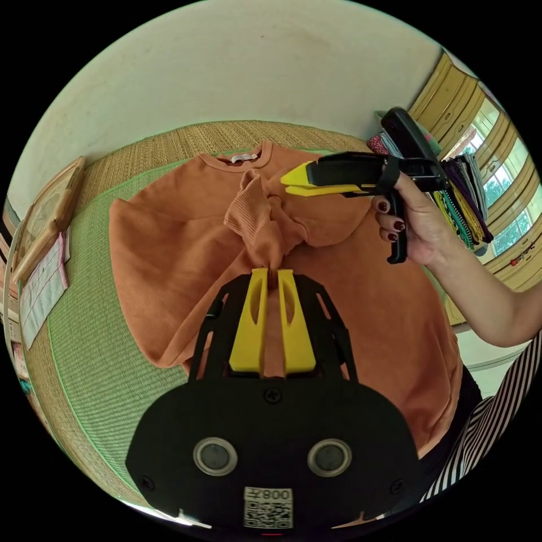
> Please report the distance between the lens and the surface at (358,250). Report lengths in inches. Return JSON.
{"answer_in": 13.4}
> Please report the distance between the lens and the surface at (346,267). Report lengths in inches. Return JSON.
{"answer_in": 12.3}
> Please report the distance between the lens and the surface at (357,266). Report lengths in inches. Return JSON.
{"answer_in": 12.6}
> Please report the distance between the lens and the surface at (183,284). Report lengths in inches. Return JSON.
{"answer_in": 8.5}
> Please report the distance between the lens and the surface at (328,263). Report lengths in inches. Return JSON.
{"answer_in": 12.0}
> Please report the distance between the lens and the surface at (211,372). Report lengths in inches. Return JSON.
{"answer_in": 2.3}
